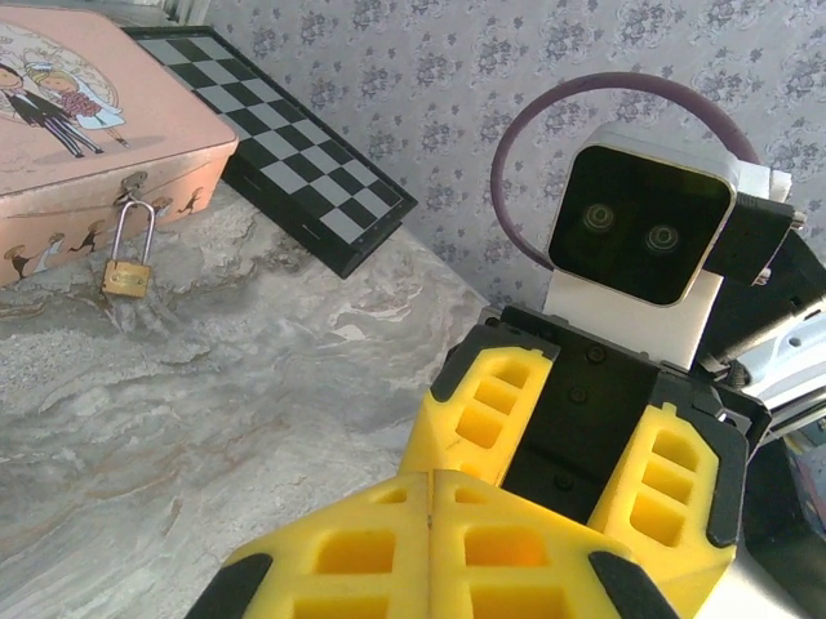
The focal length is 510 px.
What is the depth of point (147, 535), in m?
0.298
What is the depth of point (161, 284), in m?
0.414
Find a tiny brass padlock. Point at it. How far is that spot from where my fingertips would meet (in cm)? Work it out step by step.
Where the fingertips would meet: pixel (426, 500), depth ≈ 9.3 cm
Tiny brass padlock: pixel (124, 277), depth ≈ 37.7 cm
Forward = object depth − fingertip depth = 37.7 − 9.3 = 28.4 cm
Right of the fingertips ≈ -22.2 cm
Down from the fingertips ≈ -5.9 cm
Total distance = √(forward² + right² + down²) = √(28.4² + (-22.2)² + (-5.9)²) = 36.5 cm
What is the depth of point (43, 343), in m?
0.332
